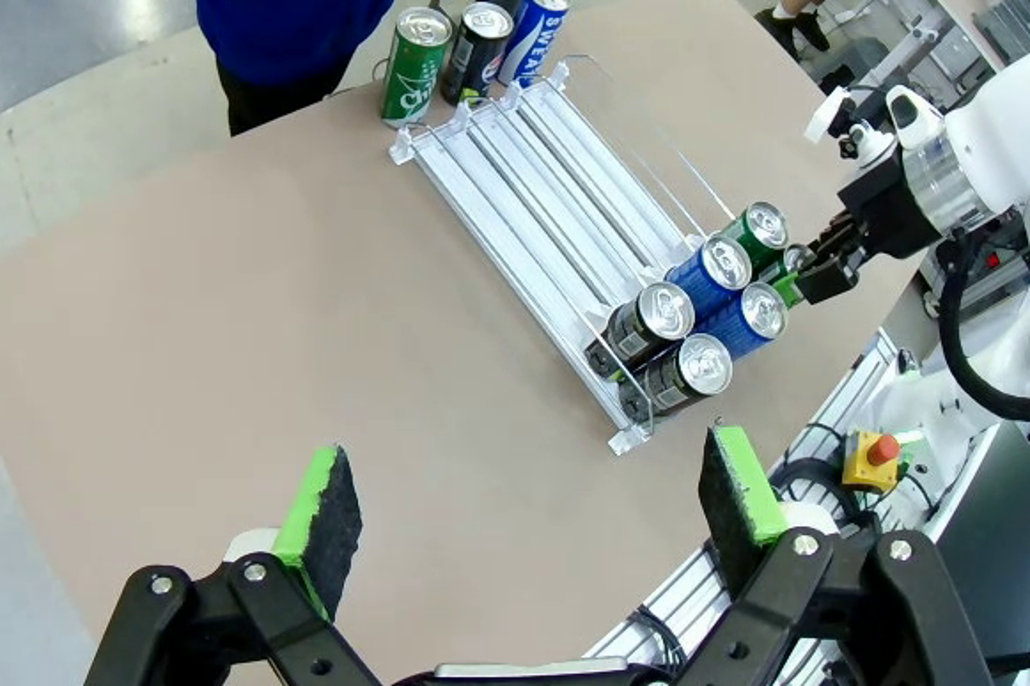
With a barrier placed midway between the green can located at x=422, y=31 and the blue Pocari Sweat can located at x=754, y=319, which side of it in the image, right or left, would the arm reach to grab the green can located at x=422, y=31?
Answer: Left
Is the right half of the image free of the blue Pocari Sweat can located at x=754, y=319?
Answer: No
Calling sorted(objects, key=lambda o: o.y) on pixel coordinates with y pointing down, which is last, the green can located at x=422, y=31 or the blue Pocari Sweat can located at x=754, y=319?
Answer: The blue Pocari Sweat can
